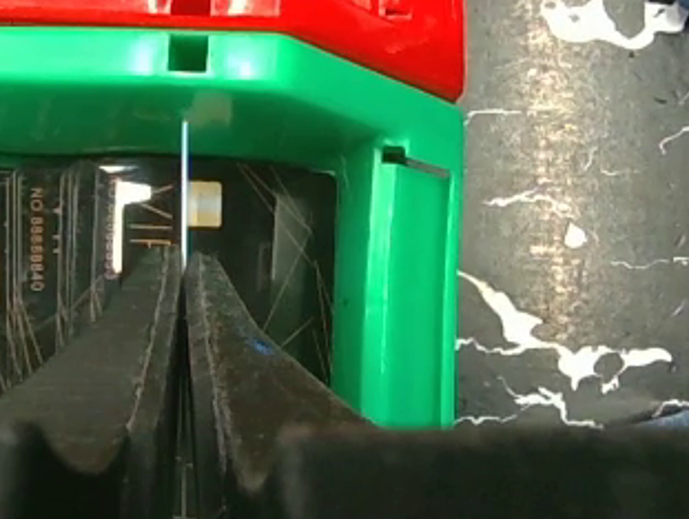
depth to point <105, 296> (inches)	8.0
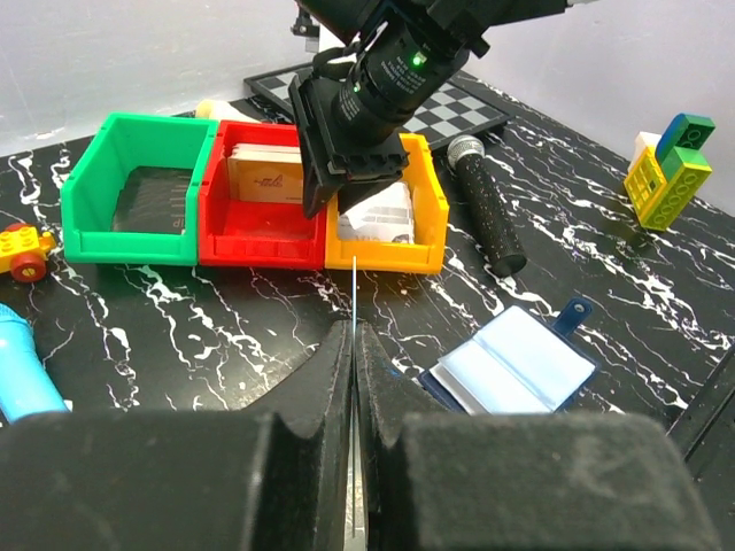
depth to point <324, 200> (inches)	15.8
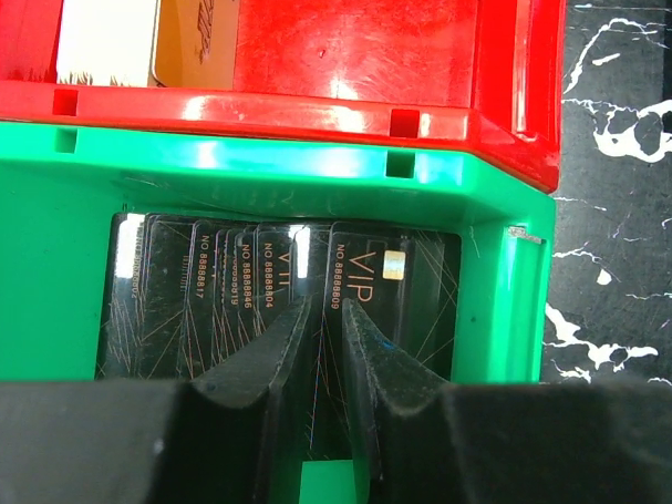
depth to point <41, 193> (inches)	5.3
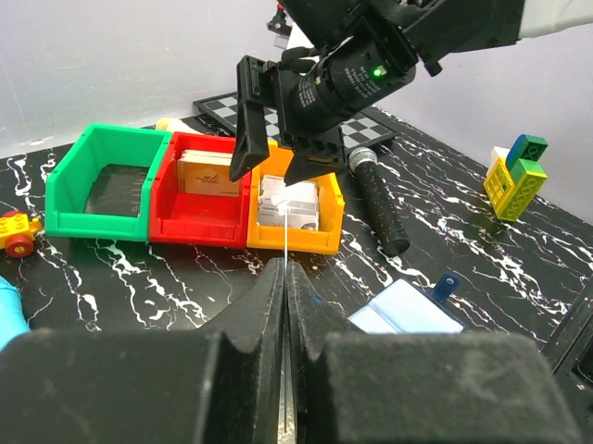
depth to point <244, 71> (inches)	13.7
